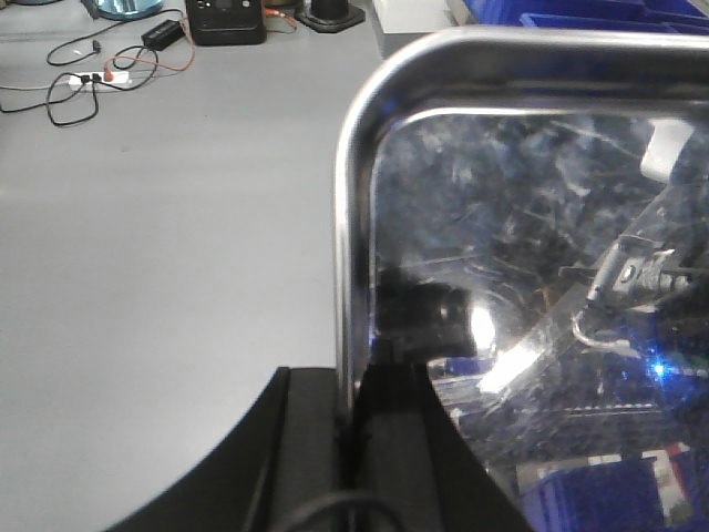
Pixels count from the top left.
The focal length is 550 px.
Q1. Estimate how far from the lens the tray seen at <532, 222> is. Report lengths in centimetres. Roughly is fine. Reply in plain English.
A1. Around 17 cm.

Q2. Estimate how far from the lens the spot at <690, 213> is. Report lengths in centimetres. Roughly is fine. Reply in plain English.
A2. Around 18 cm.

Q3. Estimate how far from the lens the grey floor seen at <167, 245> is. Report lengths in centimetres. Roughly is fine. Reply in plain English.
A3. Around 164 cm.

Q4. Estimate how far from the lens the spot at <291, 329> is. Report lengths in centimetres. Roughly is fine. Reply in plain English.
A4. Around 143 cm.

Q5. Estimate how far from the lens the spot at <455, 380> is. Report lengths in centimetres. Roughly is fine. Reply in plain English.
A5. Around 19 cm.

